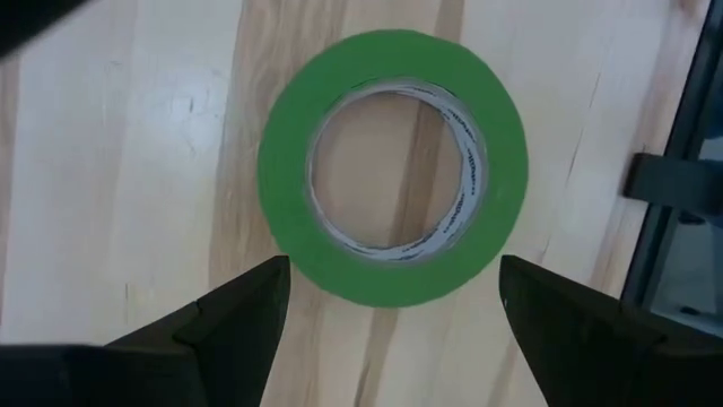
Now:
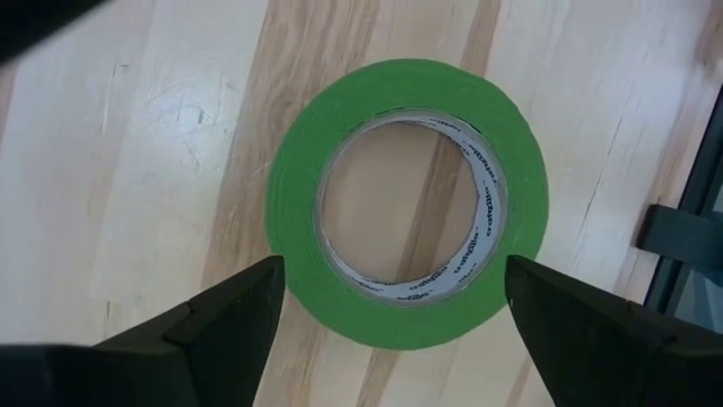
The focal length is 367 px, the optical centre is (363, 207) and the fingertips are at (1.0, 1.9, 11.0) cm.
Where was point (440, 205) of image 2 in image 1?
[426, 168]
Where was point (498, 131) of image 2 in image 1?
[474, 93]
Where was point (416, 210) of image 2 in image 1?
[403, 176]
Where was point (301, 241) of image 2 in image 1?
[296, 215]
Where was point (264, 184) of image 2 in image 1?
[256, 163]
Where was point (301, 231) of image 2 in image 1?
[295, 205]
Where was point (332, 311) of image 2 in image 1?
[331, 276]
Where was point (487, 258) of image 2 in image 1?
[472, 216]
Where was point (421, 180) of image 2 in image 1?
[406, 146]
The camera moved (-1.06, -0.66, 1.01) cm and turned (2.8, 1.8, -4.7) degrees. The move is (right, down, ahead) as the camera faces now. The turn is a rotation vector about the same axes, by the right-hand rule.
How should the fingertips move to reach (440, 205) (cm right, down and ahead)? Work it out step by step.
Match in image 1: (426, 168)
Lens distortion: small
With the camera's turn undone = (426, 168) rotated by (-2.8, -1.8, 4.7) degrees = (416, 191)
Parallax in x = 416 - 440 = -24 px
Pixels from centre = 416 - 363 = 53 px
Depth = (focal length × move right - pixels from centre × move ahead) / parallax = (367 × (-1.06) - 53 × 1.01) / (-24) = (-389.02 - 53.53) / (-24) = -442.55 / (-24) = 18.4 cm
Right of the camera = (x - centre x) × depth / focal length = (440 - 363) × 18.4 / 367 = 3.9 cm
Down from the camera = (y - centre y) × depth / focal length = (205 - 207) × 18.4 / 367 = -0.1 cm
Offset = (right, down, depth) - fingertips = (3.9, -0.1, 18.4) - (1.0, 1.9, 11.0) = (2.9, -2.0, 7.4) cm
Is that point where the fingertips would close? no
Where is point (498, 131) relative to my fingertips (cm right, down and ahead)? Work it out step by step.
Match in image 1: (474, 93)
Lens distortion: small
With the camera's turn undone = (474, 93) rotated by (-2.8, -1.8, 4.7) degrees = (468, 122)
Parallax in x = 468 - 498 = -30 px
Pixels from centre = 468 - 363 = 105 px
Depth = (focal length × move right - pixels from centre × move ahead) / parallax = (367 × (-1.06) - 105 × 1.01) / (-30) = (-389.02 - 106.05) / (-30) = -495.07 / (-30) = 16.5 cm
Right of the camera = (x - centre x) × depth / focal length = (498 - 363) × 16.5 / 367 = 6.1 cm
Down from the camera = (y - centre y) × depth / focal length = (131 - 207) × 16.5 / 367 = -3.4 cm
Offset = (right, down, depth) - fingertips = (6.1, -3.4, 16.5) - (1.0, 1.9, 11.0) = (5.1, -5.3, 5.5) cm
Is that point where the fingertips would close? no
